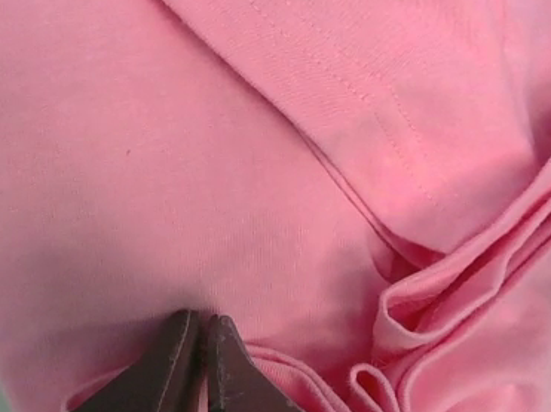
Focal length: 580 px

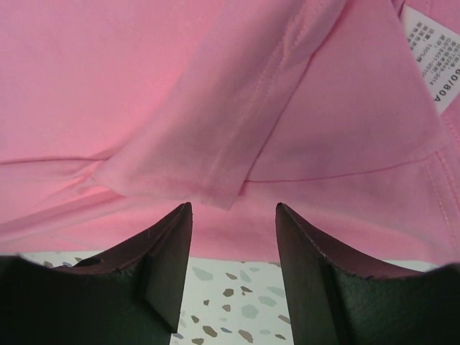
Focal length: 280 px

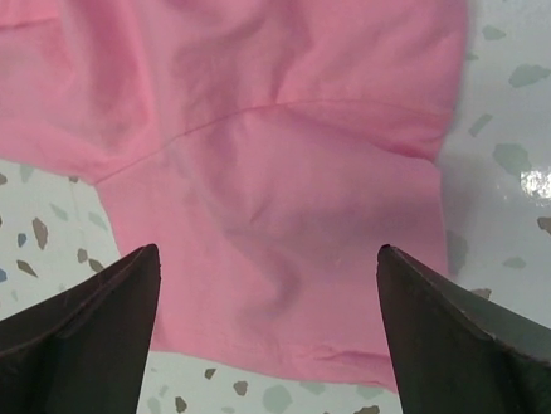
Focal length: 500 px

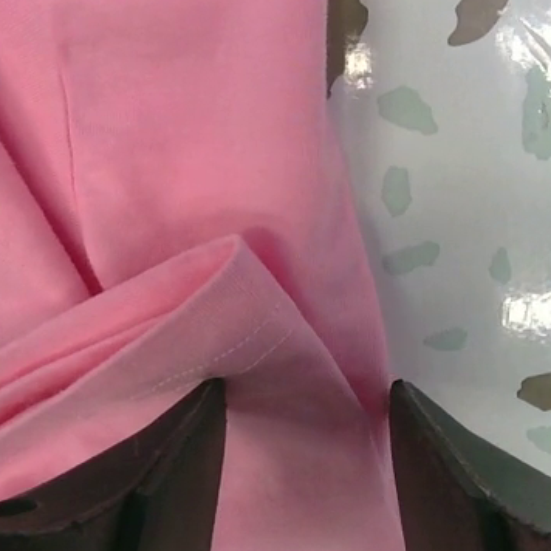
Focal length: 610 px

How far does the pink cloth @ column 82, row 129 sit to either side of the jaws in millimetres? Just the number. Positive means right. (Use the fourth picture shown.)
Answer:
-52
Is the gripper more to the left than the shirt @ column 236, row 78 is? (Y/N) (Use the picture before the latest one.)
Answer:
N
